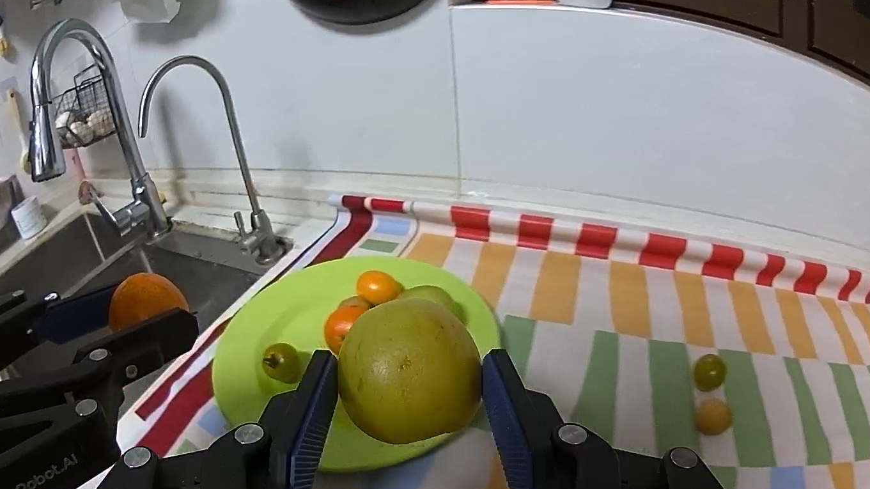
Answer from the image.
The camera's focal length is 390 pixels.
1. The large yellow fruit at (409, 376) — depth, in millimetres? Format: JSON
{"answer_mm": 106}
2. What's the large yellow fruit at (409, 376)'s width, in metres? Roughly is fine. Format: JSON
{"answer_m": 0.04}
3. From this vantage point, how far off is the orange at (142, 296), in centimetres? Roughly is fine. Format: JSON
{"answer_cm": 13}
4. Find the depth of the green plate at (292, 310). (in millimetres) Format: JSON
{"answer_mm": 336}
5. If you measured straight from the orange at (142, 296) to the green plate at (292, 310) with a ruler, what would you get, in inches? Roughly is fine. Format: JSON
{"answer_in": 8}
